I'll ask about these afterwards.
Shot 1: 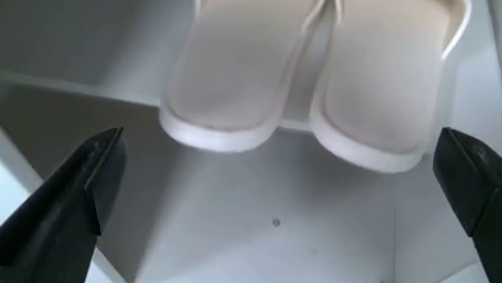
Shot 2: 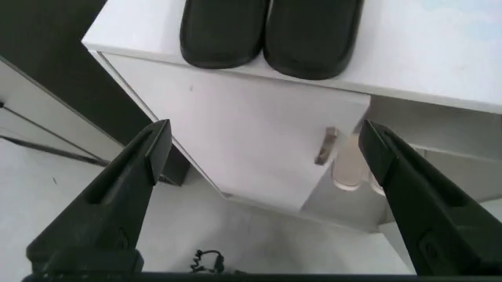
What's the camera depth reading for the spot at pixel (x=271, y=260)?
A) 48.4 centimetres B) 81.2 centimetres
B) 81.2 centimetres

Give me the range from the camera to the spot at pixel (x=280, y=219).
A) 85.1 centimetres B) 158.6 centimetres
A) 85.1 centimetres

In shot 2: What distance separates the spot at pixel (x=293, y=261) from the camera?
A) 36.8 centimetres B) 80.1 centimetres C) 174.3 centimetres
B) 80.1 centimetres

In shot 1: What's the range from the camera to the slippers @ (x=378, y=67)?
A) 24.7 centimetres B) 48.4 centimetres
A) 24.7 centimetres

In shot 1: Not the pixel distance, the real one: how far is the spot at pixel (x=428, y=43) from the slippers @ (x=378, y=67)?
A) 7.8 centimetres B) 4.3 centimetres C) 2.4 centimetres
B) 4.3 centimetres

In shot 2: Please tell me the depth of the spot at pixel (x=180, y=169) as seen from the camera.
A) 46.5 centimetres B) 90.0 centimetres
B) 90.0 centimetres

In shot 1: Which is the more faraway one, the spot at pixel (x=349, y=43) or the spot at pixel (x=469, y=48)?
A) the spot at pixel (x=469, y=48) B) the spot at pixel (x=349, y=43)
A) the spot at pixel (x=469, y=48)

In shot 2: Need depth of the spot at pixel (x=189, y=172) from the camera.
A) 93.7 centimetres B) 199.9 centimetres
A) 93.7 centimetres

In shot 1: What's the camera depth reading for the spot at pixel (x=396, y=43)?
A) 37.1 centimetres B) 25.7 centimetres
B) 25.7 centimetres

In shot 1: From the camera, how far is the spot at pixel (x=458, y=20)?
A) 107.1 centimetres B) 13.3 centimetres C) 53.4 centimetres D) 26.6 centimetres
D) 26.6 centimetres

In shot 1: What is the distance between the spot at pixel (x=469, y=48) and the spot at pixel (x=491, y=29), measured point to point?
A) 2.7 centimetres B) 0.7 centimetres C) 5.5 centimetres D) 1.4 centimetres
A) 2.7 centimetres

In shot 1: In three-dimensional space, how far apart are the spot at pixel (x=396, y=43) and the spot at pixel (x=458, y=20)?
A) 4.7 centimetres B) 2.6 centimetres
A) 4.7 centimetres

